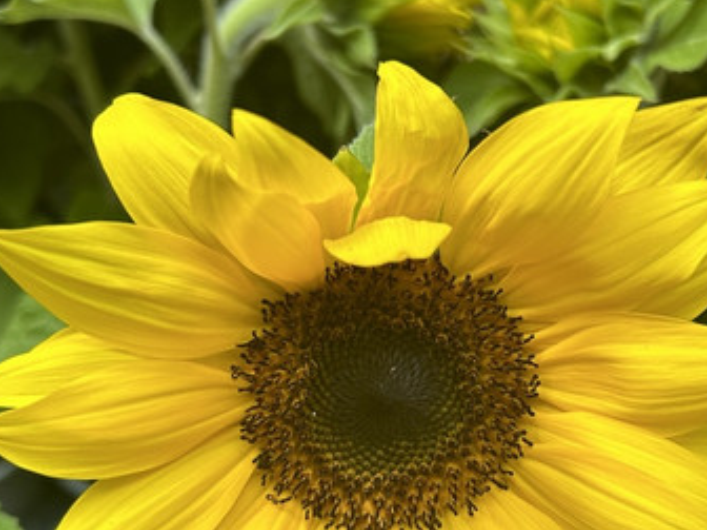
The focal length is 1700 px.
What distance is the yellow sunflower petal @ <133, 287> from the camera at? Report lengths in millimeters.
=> Roughly 285 mm.
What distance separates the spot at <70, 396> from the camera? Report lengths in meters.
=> Roughly 0.288 m.
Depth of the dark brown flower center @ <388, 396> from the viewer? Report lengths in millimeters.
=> Roughly 338 mm.
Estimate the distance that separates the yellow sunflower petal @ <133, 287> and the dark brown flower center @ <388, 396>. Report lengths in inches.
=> Roughly 2.8 in.
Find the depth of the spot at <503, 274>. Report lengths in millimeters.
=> Roughly 306 mm.
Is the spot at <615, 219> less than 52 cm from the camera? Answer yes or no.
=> Yes.
